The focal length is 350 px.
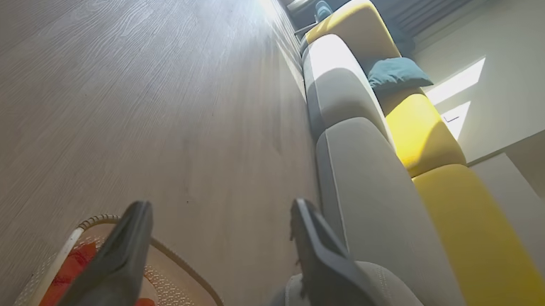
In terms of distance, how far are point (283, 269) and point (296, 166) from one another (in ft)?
1.999

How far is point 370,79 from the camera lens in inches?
104.52

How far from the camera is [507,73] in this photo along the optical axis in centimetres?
269.7

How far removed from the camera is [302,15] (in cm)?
352.1

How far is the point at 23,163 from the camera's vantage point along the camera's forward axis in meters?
0.530

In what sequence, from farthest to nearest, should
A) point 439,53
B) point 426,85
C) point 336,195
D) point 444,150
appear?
point 439,53, point 426,85, point 444,150, point 336,195

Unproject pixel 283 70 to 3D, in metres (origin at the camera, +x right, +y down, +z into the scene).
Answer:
(0.063, -0.528, 2.268)

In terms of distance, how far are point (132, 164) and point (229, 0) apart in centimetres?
156.1

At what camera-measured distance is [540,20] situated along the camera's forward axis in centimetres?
285.5

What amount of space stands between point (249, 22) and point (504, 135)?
1759 millimetres

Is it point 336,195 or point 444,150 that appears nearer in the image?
point 336,195

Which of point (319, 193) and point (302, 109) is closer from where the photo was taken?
point (319, 193)

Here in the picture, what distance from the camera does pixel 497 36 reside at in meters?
3.023

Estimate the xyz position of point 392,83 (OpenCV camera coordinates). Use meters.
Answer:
(0.844, -0.493, 2.615)

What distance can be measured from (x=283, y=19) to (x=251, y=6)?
0.786 meters

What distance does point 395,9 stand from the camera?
11.618ft

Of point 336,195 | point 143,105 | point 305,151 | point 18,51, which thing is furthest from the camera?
point 305,151

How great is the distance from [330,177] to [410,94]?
4.256 ft

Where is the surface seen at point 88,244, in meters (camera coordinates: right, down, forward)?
(-0.265, 0.132, 0.465)

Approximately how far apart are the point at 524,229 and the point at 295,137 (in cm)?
124.8

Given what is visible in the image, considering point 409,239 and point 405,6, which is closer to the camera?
point 409,239

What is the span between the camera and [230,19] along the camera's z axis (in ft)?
6.112

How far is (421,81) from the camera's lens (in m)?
2.650
